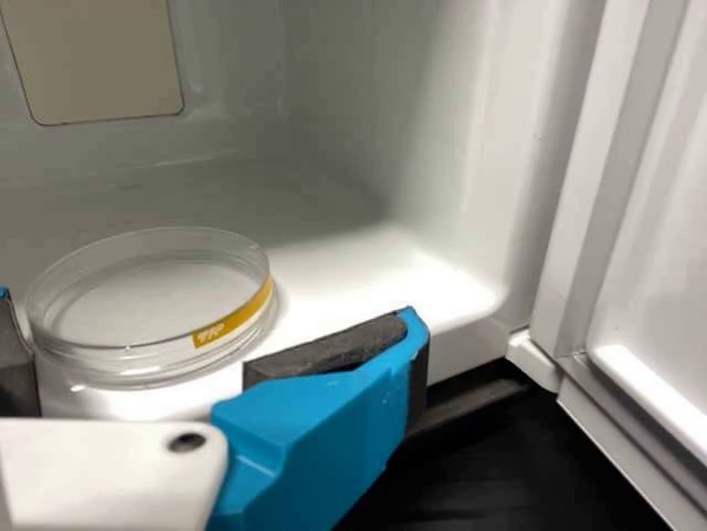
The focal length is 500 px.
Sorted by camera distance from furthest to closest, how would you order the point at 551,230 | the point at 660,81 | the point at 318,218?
the point at 318,218, the point at 551,230, the point at 660,81

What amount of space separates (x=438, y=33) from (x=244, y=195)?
185mm

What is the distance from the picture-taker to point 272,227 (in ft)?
1.038

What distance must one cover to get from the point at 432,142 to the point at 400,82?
4.2cm

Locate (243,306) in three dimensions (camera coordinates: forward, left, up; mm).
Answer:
(196, 42, -18)

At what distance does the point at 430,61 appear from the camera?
0.242 metres

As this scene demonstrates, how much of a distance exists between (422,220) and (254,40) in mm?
216

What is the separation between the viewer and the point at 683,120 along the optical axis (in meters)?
0.141

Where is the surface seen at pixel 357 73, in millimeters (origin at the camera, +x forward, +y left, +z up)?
(313, -5, 117)

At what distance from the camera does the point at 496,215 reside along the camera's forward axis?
0.223 meters

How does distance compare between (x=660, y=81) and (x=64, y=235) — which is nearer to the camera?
(x=660, y=81)

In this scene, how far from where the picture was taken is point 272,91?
0.409 m

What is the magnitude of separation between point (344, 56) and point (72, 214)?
20.8cm

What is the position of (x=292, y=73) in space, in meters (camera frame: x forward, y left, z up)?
(0.397, 0.045, 0.149)

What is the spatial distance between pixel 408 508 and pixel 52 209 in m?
0.295

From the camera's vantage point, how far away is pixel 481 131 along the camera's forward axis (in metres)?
0.219

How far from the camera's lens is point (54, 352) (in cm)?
19.3

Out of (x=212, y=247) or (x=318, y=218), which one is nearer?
(x=212, y=247)

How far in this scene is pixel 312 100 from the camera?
0.379 meters

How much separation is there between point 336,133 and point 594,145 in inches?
8.37

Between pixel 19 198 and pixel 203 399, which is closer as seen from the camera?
pixel 203 399

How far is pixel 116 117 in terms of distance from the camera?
0.366 meters

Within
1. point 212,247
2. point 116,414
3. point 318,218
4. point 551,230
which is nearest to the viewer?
point 116,414
